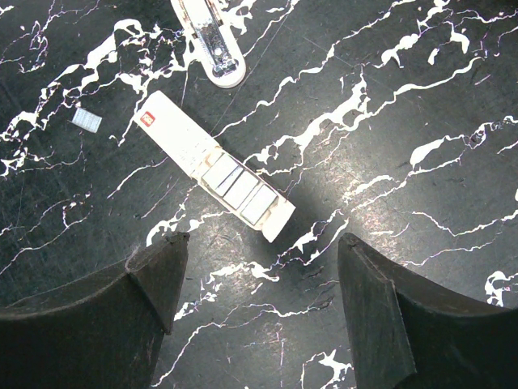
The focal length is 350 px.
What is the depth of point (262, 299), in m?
0.248
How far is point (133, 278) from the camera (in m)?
0.095
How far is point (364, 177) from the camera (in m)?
0.240
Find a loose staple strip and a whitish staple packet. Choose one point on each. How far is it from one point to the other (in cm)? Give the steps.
Loose staple strip: pixel (86, 120), depth ~ 25.6 cm
Whitish staple packet: pixel (214, 166), depth ~ 23.5 cm
Gap across the image ~ 10.4 cm
Depth gap = 25.6 - 23.5 = 2.1 cm
Distance = sqrt(gap across the image**2 + depth gap**2) = sqrt(10.4**2 + 2.1**2) = 10.6 cm
